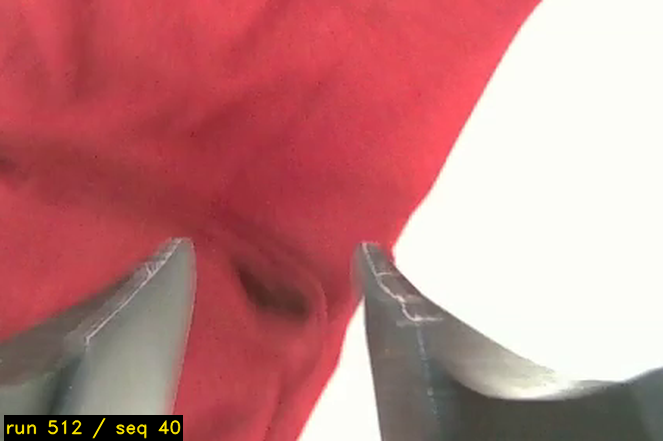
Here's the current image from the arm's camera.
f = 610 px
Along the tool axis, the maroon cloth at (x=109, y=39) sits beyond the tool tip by 108 mm.
